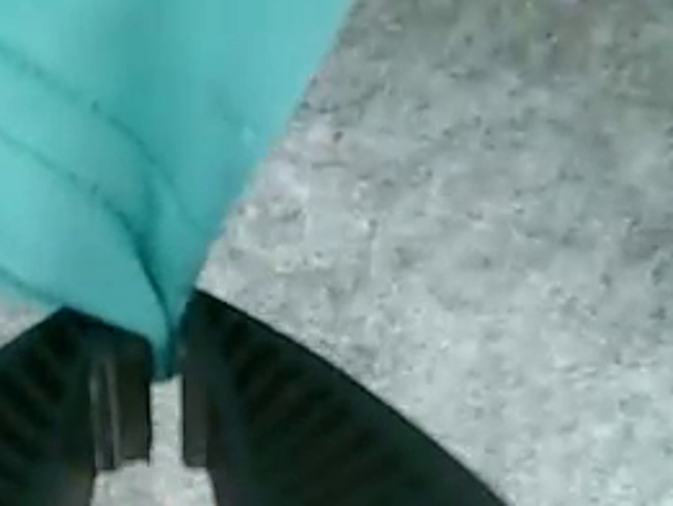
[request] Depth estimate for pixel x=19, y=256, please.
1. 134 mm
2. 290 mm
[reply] 1.
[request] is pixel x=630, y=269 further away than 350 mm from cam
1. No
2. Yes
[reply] 1.
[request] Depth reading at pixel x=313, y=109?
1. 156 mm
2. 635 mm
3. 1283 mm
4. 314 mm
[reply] 1.
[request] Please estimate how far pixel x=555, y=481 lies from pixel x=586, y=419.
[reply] 14 mm
